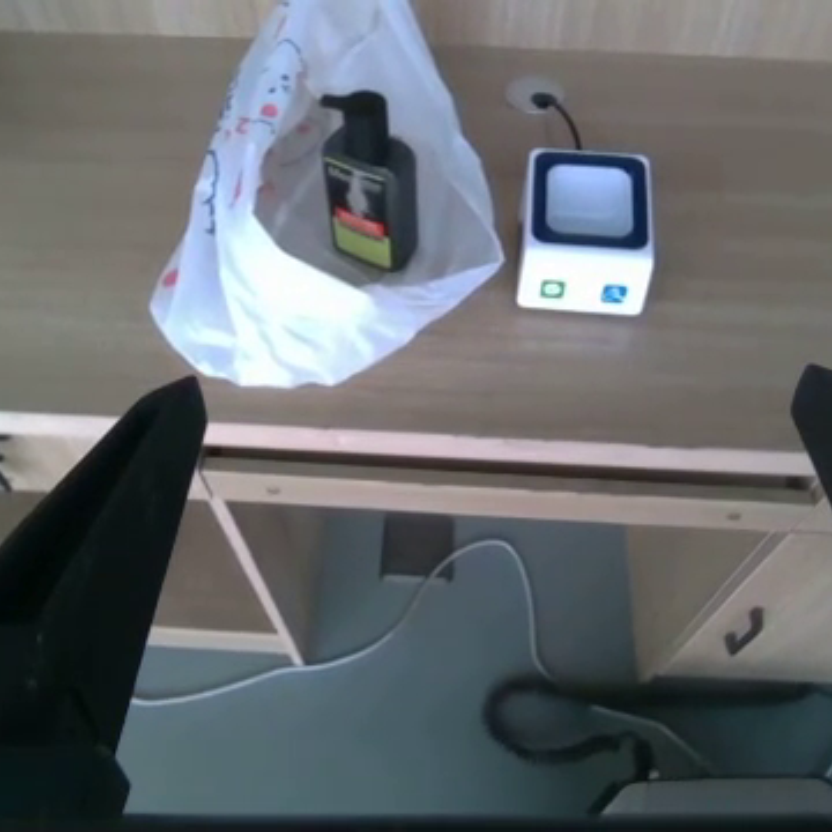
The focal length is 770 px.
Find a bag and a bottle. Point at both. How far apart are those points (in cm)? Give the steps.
Bag: at (278, 315), depth ≈ 47.3 cm
Bottle: at (366, 158), depth ≈ 52.5 cm
Offset across the image ≈ 12.6 cm
Depth offset = 52.5 − 47.3 = 5.2 cm
Total distance = √(offset across the image² + depth offset²) = √(12.6² + 5.2²) = 13.6 cm
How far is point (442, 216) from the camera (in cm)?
59.2
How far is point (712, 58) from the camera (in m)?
0.774
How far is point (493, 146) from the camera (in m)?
0.698
